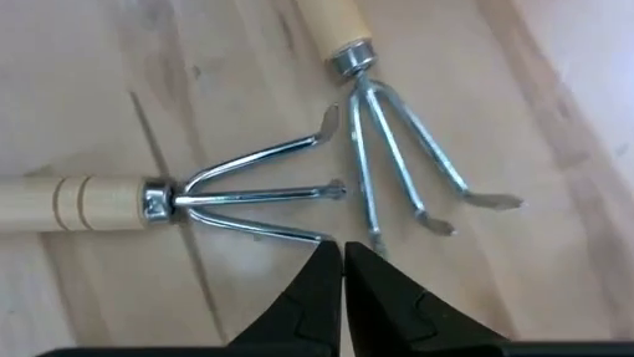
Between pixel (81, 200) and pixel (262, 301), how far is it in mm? 63 mm
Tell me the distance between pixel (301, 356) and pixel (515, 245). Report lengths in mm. 113 mm
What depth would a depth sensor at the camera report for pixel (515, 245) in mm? 128 mm
